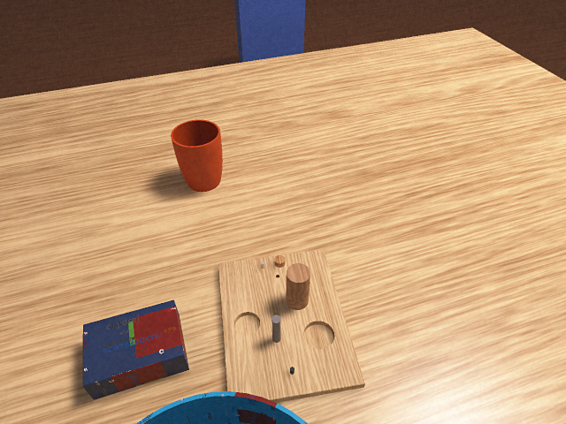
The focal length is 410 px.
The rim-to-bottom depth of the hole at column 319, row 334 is 0.7 cm.
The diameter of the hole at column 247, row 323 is 2.8 cm.
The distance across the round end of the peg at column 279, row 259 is 1.3 cm.
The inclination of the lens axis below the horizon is 45°.
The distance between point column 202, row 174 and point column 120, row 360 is 27.6 cm.
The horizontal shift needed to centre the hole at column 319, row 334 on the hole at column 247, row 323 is 7.9 cm.
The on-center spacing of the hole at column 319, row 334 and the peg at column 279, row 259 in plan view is 10.5 cm.
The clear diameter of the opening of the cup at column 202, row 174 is 6.3 cm.
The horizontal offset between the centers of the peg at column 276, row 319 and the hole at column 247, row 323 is 3.7 cm.
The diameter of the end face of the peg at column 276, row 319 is 0.9 cm.
